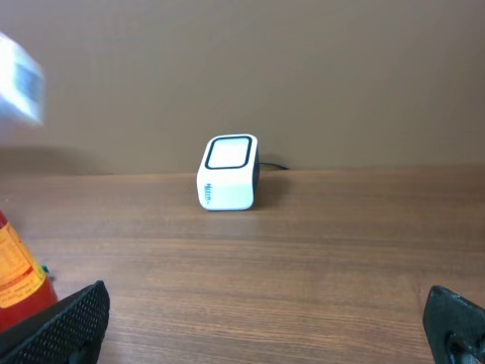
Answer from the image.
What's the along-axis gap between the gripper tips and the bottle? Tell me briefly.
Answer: The along-axis distance from the fingertips to the bottle works out to 16.1cm.
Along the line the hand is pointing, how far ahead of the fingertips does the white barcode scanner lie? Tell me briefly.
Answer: The axial distance from the jaws to the white barcode scanner is 39.7cm.
